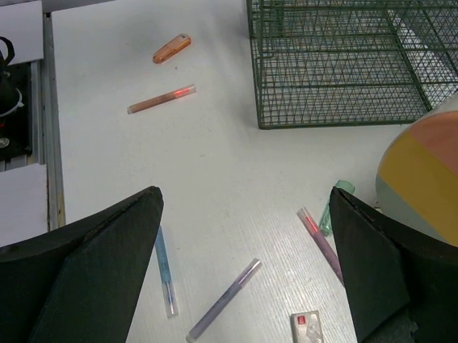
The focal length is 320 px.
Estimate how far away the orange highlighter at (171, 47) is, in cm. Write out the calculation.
Physical size ≈ 8.7 cm
Endpoints: (152, 60), (189, 36)
Size in pixels = √((189 − 152)² + (60 − 36)²) = 44 px
Depth = focal length × physical size / size in pixels = 320 × 8.7 / 44 = 63.3 cm
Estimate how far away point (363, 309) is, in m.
0.106
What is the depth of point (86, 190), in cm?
45.1
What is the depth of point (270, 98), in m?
0.552
